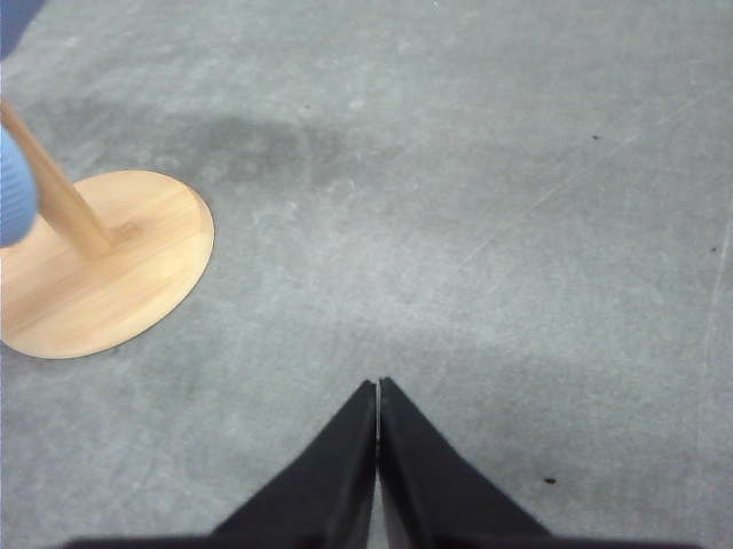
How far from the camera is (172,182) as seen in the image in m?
0.371

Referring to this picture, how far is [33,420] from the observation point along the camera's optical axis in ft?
0.940

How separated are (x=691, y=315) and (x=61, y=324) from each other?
35.8cm

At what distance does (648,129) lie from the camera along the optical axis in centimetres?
36.9

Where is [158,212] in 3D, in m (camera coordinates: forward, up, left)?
(0.354, 0.042, 0.148)

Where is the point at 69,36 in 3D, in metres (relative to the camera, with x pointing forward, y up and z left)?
(0.547, 0.251, 0.324)

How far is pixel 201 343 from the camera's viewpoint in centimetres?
30.4

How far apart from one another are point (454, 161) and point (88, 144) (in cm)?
29.9

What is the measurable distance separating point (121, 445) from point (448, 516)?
253mm

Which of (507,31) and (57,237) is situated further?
(507,31)

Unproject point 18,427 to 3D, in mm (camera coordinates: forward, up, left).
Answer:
(285, -85, 196)

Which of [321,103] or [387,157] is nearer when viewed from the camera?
[387,157]

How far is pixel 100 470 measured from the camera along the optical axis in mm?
266

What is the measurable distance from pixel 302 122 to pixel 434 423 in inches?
10.47

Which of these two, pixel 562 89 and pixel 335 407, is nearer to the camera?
pixel 335 407

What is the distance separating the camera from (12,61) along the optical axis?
530 millimetres

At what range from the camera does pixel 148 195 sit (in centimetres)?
36.6

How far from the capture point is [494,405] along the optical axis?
264 mm

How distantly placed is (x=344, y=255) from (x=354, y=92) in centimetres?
17.4

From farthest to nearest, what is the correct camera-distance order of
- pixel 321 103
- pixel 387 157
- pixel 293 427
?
pixel 321 103 > pixel 387 157 > pixel 293 427

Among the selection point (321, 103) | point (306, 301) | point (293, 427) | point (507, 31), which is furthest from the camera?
point (507, 31)

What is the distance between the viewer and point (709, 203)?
0.325m

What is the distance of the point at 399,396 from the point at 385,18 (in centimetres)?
46.8
